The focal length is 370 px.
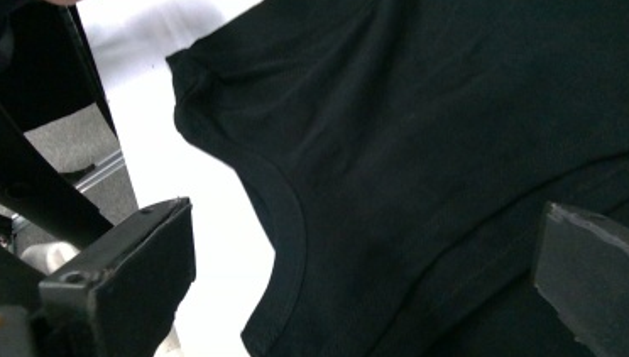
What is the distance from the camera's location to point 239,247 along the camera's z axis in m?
0.208

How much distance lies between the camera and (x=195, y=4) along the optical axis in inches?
13.83

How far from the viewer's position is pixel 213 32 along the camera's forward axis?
12.41 inches

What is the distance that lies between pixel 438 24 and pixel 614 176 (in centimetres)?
13.7

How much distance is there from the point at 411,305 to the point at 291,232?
0.073m

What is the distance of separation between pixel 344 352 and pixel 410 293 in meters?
0.039

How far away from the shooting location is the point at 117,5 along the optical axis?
1.306ft

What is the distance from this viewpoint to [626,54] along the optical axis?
186 mm

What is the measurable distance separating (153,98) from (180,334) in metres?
0.189

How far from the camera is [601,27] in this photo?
0.199 meters

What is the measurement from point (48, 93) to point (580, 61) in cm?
135.3

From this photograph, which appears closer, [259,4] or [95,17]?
[259,4]

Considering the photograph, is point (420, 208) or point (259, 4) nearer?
point (420, 208)

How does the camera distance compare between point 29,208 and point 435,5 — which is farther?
point 29,208

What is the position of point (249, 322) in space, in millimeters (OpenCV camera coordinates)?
(-32, 72, 184)

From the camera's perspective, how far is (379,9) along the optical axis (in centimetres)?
26.3

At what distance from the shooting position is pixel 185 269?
0.083m

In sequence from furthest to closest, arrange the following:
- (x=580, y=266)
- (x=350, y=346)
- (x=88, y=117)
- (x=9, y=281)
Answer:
(x=88, y=117) > (x=9, y=281) > (x=350, y=346) > (x=580, y=266)

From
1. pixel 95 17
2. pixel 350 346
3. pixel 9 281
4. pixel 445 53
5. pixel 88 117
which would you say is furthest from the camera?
pixel 88 117

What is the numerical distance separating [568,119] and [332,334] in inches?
6.16

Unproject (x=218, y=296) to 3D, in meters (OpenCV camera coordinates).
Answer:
(-0.051, 0.064, 0.198)

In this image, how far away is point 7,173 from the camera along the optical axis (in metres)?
0.394

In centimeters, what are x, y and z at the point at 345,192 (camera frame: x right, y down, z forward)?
(1.7, 0.7, 20.0)
